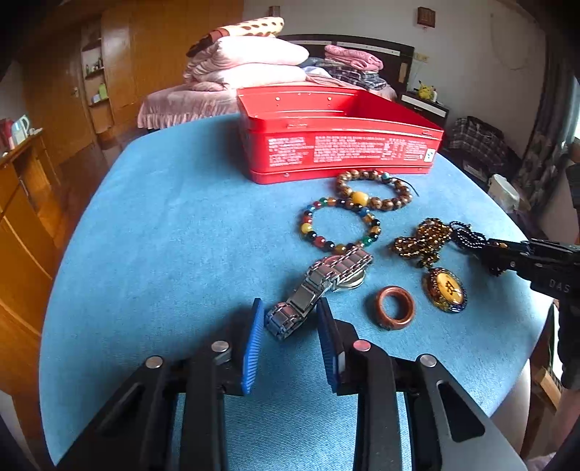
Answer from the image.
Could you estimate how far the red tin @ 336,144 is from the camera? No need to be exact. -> 0.20 metres
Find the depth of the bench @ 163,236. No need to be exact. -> 0.17 metres
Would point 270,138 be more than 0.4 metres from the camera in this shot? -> No
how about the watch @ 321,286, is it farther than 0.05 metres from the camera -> Yes
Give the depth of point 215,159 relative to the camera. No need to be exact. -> 0.25 metres
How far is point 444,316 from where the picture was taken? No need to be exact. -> 0.12 metres
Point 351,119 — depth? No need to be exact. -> 0.18 metres
